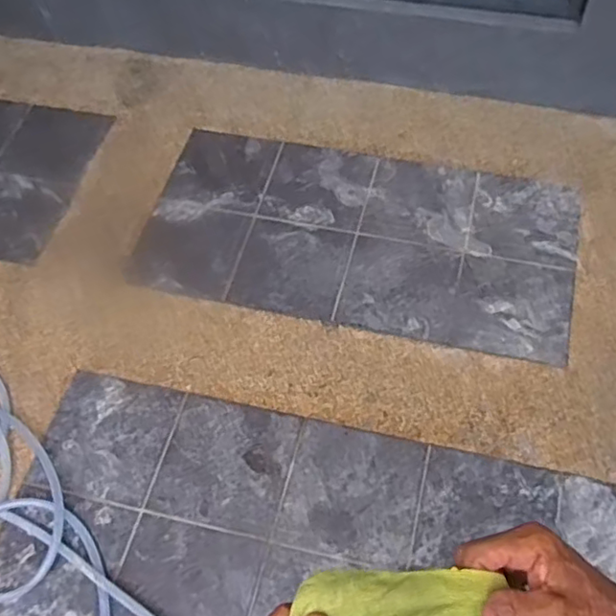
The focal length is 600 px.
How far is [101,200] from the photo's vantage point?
1.84 metres

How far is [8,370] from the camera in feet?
5.14

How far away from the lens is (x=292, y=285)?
5.317 ft

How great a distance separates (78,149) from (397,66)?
3.332 ft

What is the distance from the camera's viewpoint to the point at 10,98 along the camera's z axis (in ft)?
6.81

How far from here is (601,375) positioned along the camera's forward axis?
140.2cm

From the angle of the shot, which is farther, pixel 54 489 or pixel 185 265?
pixel 185 265

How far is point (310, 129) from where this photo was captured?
1.91 meters

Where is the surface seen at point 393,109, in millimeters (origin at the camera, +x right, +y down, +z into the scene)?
(270, -610, 1922)

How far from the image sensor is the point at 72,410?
1.49 meters

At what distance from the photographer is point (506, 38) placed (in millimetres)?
1801

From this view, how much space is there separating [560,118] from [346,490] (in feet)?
4.31

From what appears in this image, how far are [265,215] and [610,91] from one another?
1079mm

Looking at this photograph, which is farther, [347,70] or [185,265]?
[347,70]

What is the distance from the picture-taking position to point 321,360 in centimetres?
149.7

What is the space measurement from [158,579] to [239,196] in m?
1.05

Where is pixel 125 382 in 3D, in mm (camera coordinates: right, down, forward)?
(-450, 189, 1515)

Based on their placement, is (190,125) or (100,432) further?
(190,125)

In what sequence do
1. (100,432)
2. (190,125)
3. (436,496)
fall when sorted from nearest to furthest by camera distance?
1. (436,496)
2. (100,432)
3. (190,125)

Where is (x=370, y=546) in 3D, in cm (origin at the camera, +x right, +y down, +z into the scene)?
(13.5, 51.4, 124.6)

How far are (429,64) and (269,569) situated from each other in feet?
5.04

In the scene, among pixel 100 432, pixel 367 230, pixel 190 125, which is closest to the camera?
pixel 100 432

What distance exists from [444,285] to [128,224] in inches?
35.86
